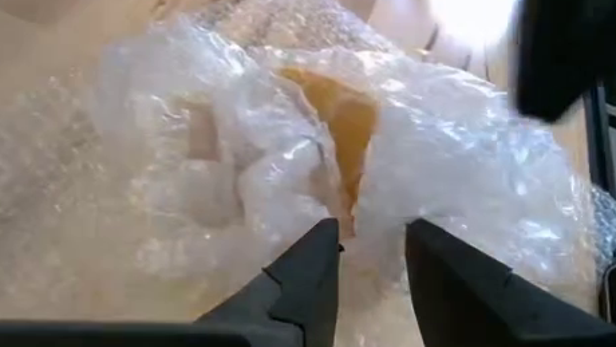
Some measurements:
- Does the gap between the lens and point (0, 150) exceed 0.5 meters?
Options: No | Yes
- No
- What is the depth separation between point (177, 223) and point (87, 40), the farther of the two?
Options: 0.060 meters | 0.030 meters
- 0.060 meters
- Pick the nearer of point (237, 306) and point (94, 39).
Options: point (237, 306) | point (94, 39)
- point (237, 306)
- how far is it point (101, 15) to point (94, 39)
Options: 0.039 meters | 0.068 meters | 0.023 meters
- 0.023 meters
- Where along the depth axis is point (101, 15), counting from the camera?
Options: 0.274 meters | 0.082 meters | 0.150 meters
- 0.274 meters
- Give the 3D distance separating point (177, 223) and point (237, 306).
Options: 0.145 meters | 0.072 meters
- 0.145 meters
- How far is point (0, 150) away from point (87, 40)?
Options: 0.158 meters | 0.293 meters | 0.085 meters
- 0.085 meters
